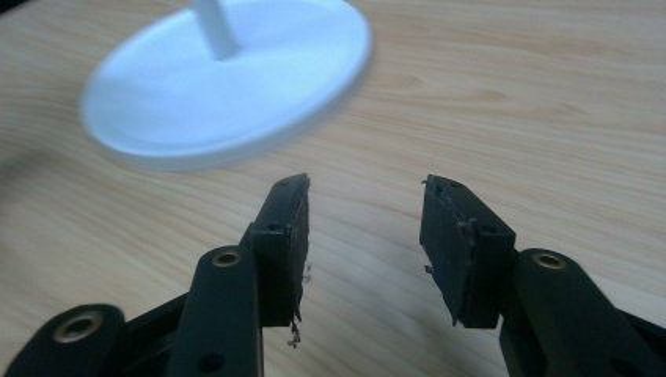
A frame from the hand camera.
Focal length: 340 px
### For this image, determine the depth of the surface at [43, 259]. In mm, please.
171mm.

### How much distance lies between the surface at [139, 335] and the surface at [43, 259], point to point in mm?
156mm.

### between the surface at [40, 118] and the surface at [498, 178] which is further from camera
The surface at [40, 118].

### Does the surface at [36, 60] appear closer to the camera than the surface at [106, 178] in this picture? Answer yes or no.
No.

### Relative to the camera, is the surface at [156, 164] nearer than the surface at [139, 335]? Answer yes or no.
No.

